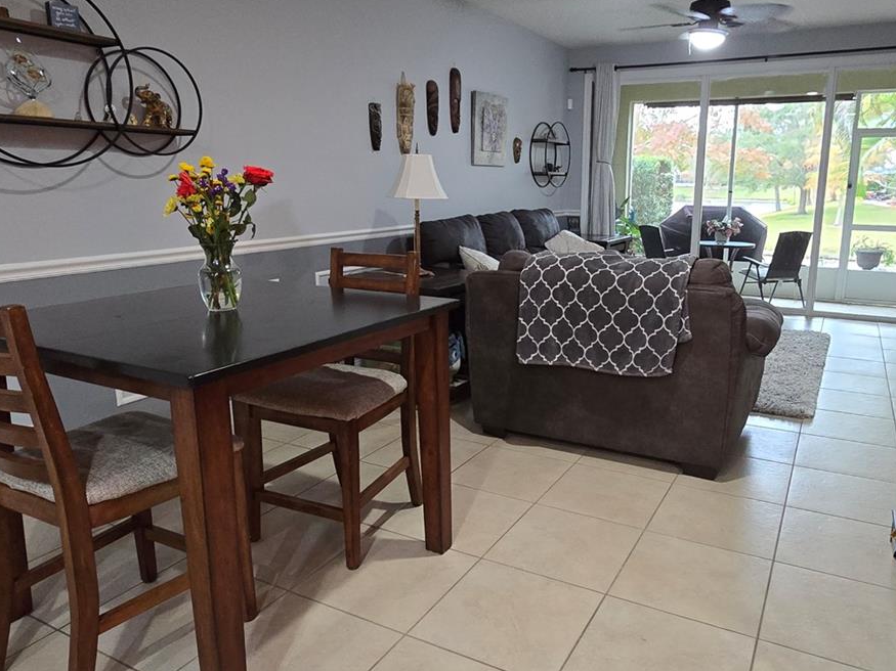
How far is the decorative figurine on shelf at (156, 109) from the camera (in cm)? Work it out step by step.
Opposite edges: (148, 83), (148, 127)
Real span ≈ 19.4 cm
Span in pixels = 127 - 83 = 44 px
Focal length ≈ 650 px
Depth = focal length * real span / span in pixels = 650 * 19.4 / 44 = 286.6 cm
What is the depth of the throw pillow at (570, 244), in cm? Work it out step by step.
Opposite edges: (545, 249), (602, 246)
Real span ≈ 37.4 cm
Span in pixels = sqrt((602 - 545)^2 + (249 - 246)^2) = 57 px
Depth = focal length * real span / span in pixels = 650 * 37.4 / 57 = 426.5 cm
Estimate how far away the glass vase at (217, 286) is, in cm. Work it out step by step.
Opposite edges: (216, 261), (216, 312)
Real span ≈ 15.2 cm
Span in pixels = 312 - 261 = 51 px
Depth = focal length * real span / span in pixels = 650 * 15.2 / 51 = 193.7 cm
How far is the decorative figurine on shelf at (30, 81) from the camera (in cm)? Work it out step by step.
Opposite edges: (27, 54), (27, 117)
Real span ≈ 23.4 cm
Span in pixels = 117 - 54 = 63 px
Depth = focal length * real span / span in pixels = 650 * 23.4 / 63 = 241.4 cm
